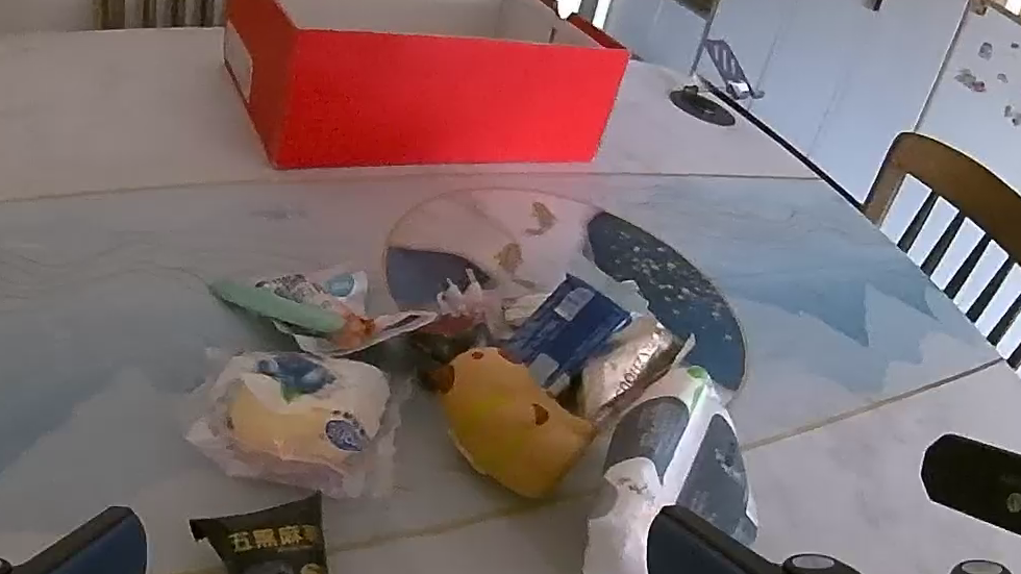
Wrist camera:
<question>Which direction, left or right, is a sideways-moving arm going if it passes over the white-and-grey pouch before the yellow plush toy?</question>
<answer>left</answer>
<question>To turn away from the white-and-grey pouch, should the wrist camera pan right or left?</question>
<answer>left</answer>
